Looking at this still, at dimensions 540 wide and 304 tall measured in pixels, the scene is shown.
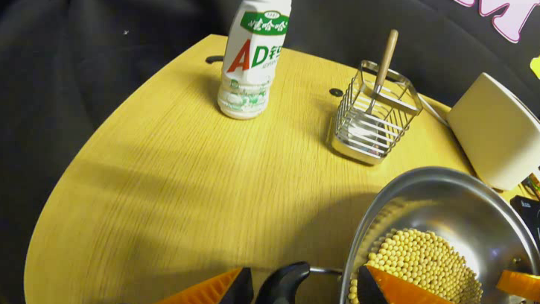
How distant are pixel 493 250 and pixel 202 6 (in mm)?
737

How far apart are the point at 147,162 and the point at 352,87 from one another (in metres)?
0.248

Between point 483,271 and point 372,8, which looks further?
point 372,8

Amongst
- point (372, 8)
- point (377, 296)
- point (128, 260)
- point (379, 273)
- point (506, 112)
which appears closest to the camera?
point (377, 296)

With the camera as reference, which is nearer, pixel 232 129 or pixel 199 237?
pixel 199 237

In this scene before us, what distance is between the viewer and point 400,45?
52.1 cm

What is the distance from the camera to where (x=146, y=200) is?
0.589ft

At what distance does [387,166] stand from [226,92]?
227 mm

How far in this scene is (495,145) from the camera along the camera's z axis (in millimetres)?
280

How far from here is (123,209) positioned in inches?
6.59

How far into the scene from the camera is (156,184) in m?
0.194

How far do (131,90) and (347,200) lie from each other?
66.8cm

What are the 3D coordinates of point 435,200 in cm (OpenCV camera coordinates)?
(16.9, 5.7, 19.8)

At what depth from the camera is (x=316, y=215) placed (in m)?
0.210

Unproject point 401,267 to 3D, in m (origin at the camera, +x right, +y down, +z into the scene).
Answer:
(0.118, 0.121, 0.170)

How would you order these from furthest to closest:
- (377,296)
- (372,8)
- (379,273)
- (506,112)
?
(372,8) > (506,112) > (379,273) > (377,296)

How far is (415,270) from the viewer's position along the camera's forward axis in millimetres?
168

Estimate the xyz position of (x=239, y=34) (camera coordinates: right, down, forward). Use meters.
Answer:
(-0.034, -0.130, 0.207)

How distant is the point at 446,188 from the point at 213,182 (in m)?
0.230

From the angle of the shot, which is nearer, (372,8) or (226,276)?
(226,276)

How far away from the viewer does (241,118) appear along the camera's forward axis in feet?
0.918

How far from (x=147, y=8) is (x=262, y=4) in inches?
17.92

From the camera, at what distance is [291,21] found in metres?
0.502
